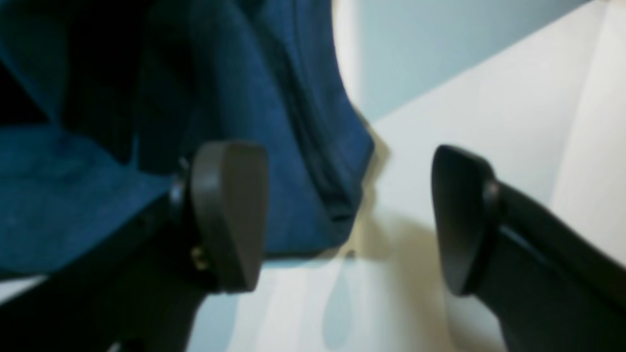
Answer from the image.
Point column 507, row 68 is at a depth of 187 mm.
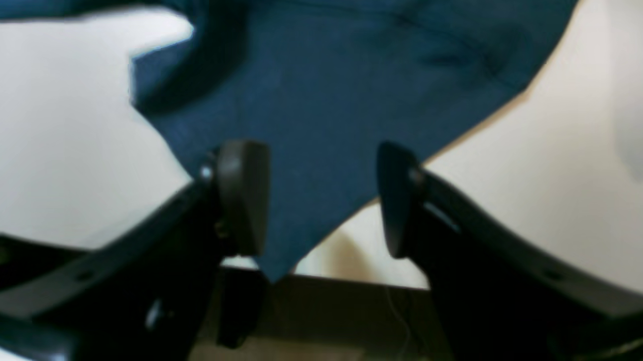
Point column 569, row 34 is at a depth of 180 mm.
